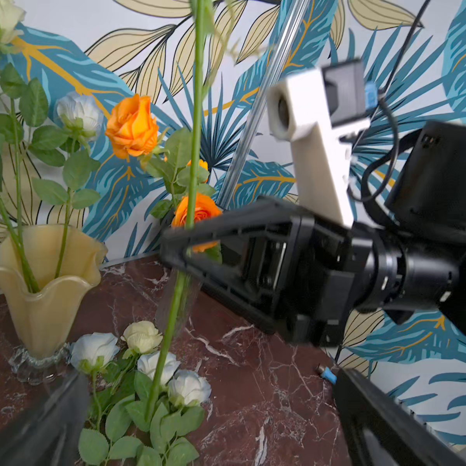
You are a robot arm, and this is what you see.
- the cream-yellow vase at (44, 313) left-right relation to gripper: Left.
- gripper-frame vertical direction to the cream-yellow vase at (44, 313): Down.
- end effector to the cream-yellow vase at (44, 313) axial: 20 centimetres.
